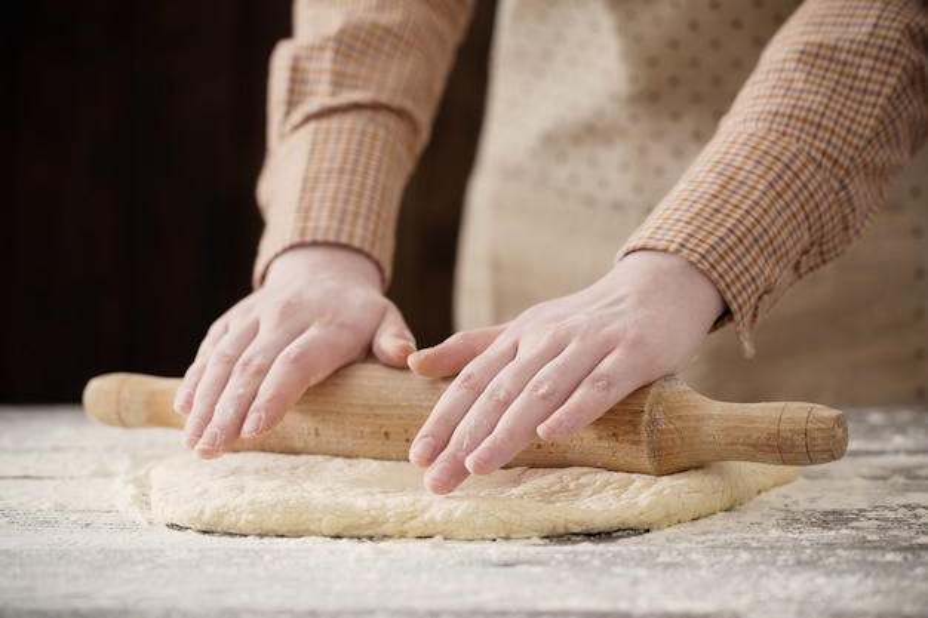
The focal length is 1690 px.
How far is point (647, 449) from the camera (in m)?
0.887
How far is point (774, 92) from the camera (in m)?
1.015
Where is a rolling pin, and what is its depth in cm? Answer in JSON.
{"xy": [611, 439], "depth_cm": 89.5}
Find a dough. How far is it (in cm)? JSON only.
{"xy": [432, 515], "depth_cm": 82.9}
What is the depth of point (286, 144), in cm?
115.1
